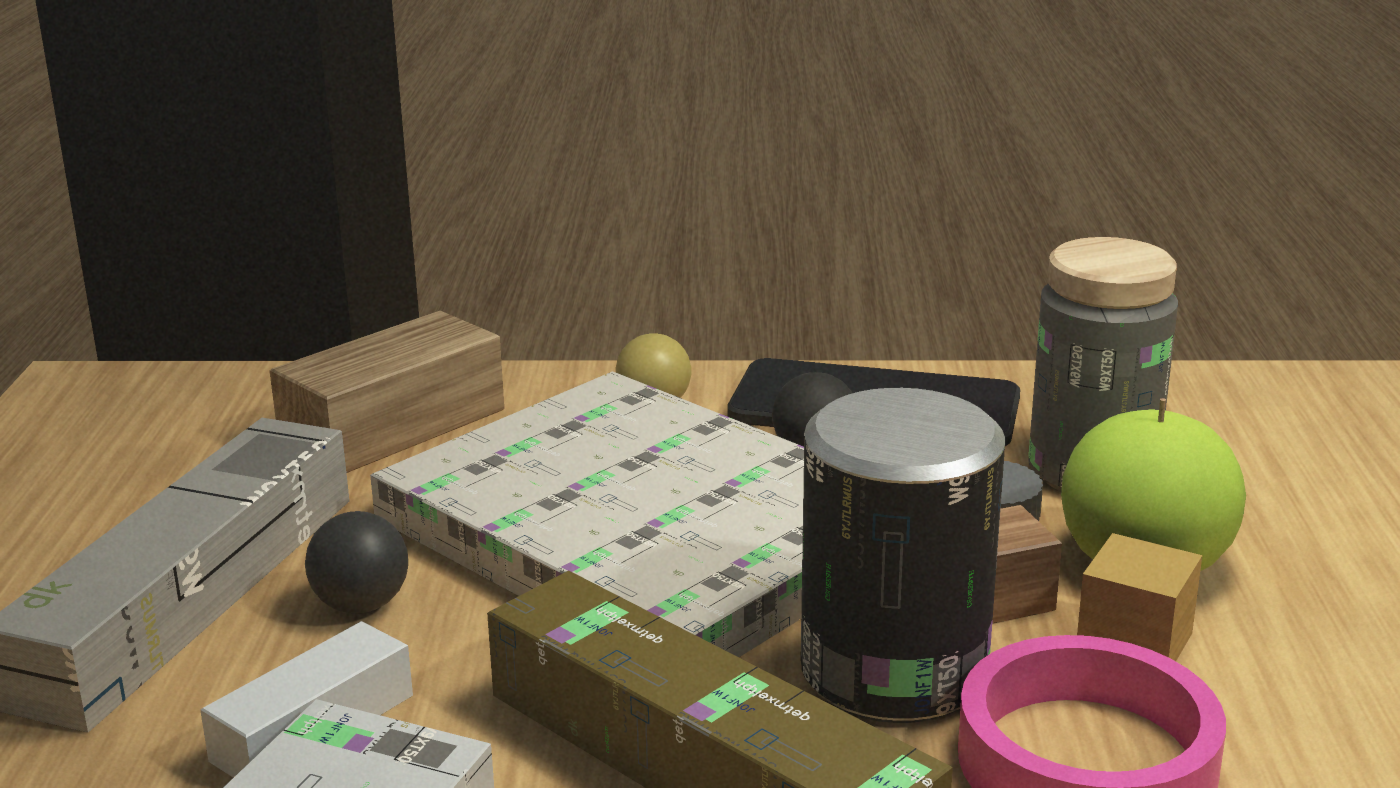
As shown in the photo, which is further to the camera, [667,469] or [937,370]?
[937,370]

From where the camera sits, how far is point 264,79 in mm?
1843

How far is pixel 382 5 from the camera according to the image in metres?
2.14

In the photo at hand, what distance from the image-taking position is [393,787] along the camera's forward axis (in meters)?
0.58

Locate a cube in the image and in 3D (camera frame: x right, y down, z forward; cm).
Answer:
(1140,595), at (17.2, 7.9, 67.1)

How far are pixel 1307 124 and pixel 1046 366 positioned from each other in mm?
3285

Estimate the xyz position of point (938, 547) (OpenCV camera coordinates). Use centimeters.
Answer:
(8.6, 5.5, 61.9)

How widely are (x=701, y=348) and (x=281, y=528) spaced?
1.97m

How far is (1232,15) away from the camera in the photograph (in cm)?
477.7

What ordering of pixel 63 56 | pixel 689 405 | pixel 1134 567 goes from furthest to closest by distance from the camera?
pixel 63 56 → pixel 689 405 → pixel 1134 567

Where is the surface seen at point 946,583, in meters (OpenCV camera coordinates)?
(0.090, 0.069, 0.627)

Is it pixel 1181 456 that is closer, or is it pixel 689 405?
pixel 1181 456

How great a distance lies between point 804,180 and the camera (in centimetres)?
348.6

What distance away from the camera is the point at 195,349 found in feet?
6.50

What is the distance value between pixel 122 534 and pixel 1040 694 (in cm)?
37.9

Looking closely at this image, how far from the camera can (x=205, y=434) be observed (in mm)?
887

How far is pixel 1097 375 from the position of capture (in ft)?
2.56
